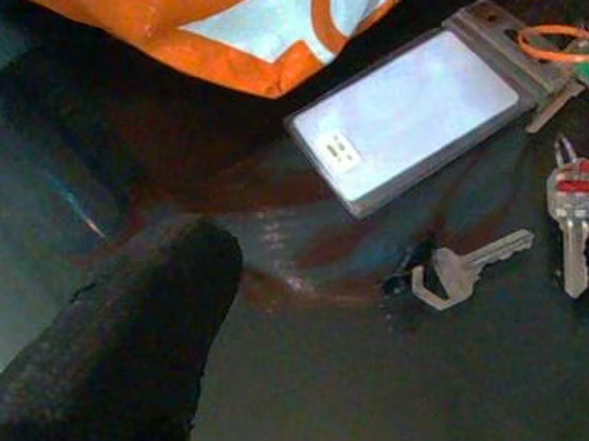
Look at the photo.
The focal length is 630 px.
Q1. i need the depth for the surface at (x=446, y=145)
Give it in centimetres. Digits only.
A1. 24.1

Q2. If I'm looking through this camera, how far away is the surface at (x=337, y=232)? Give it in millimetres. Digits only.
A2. 235

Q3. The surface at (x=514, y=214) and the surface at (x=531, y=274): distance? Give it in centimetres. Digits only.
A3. 2.5

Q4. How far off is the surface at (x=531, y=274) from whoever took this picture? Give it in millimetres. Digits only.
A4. 205

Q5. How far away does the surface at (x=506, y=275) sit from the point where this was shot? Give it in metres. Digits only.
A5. 0.207

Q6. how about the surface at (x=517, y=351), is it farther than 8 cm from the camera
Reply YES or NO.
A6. YES.

